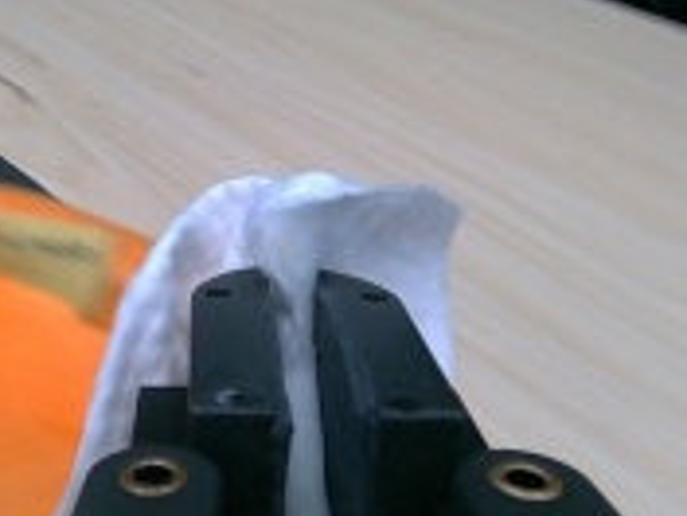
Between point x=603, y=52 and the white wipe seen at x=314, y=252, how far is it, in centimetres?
41.1 centimeters

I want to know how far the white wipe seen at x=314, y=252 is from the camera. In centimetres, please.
11.9 centimeters

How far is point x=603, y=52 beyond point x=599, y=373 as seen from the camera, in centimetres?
19.7 centimeters

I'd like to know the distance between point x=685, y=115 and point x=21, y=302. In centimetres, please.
39.7 centimeters

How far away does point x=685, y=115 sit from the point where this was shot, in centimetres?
44.2 centimeters

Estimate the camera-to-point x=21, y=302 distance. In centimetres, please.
11.1 centimeters

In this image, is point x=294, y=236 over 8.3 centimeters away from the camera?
Yep

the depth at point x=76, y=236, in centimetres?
12.0 centimeters

